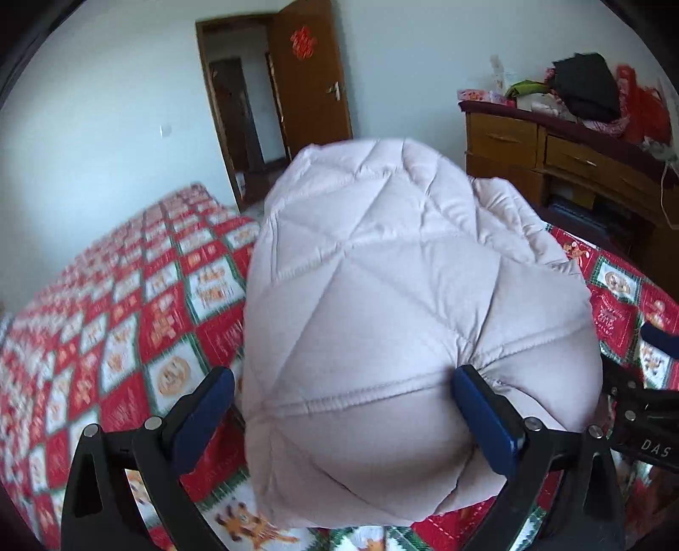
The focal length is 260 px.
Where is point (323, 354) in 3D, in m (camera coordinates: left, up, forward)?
(0.008, -0.028, 0.110)

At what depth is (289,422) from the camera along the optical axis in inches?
3.85

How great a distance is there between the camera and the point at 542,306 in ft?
0.32

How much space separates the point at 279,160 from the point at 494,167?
378.9cm

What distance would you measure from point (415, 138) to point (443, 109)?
12.92 inches

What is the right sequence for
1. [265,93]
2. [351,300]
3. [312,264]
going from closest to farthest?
1. [351,300]
2. [312,264]
3. [265,93]

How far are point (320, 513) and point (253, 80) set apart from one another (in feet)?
14.91

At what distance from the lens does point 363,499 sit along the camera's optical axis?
2.96 inches

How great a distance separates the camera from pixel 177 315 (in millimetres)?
315

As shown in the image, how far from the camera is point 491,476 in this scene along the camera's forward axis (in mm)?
66

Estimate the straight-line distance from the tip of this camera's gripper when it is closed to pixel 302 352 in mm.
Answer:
25

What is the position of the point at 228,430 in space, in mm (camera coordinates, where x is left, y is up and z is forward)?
(98, -121, 185)

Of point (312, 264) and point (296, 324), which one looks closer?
point (296, 324)

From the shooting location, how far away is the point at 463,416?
0.09m

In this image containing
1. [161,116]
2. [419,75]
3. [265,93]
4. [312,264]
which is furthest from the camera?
[265,93]

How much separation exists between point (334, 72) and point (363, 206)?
6.977 ft

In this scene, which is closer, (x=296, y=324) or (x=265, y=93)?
(x=296, y=324)

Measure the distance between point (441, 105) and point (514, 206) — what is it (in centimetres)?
158.6

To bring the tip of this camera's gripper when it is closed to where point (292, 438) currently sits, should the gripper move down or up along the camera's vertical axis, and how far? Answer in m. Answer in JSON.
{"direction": "down", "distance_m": 0.027}

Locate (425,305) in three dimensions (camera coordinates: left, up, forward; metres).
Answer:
(-0.037, -0.007, 0.110)

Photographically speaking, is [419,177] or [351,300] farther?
[419,177]

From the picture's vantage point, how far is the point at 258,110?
10.472 ft

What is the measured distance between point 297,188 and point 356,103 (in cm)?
206.5

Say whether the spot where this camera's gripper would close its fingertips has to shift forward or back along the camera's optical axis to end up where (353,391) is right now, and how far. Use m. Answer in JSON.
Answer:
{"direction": "back", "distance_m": 0.033}

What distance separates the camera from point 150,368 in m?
0.25

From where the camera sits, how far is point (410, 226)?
0.15 metres

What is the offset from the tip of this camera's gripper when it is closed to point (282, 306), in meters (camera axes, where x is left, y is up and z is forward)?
(0.032, 0.026, 0.004)
